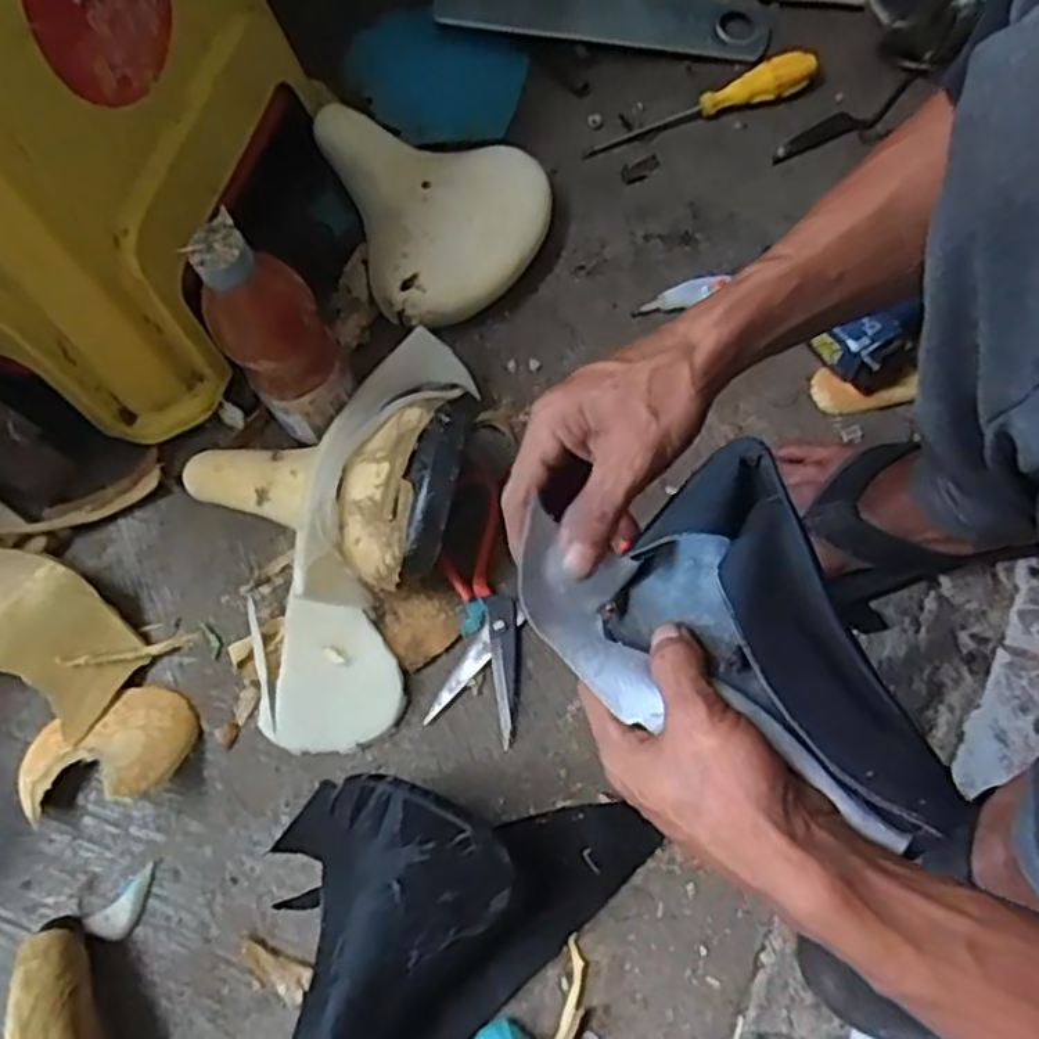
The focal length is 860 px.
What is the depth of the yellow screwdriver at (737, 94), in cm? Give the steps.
Edge pixels: (588, 157), (804, 50)
Real size parallel to the image plane ≈ 21.4 cm
Size in pixels = √((804 - 588)² + (157 - 50)²) = 241 px
Distance from the camera = focal length · real size / size in pixels = 860 · 21.4 / 241 = 76.4 cm
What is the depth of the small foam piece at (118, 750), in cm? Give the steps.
Edge pixels: (18, 790), (198, 717)
Real size parallel to the image plane ≈ 13.5 cm
Size in pixels = √((198 - 18)² + (790 - 717)²) = 194 px
Distance from the camera = focal length · real size / size in pixels = 860 · 13.5 / 194 = 59.8 cm
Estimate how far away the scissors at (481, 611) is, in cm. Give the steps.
Edge pixels: (489, 484), (506, 750)
Real size parallel to the image plane ≈ 19.7 cm
Size in pixels = √((506 - 489)² + (750 - 484)²) = 267 px
Distance from the camera = focal length · real size / size in pixels = 860 · 19.7 / 267 = 63.5 cm
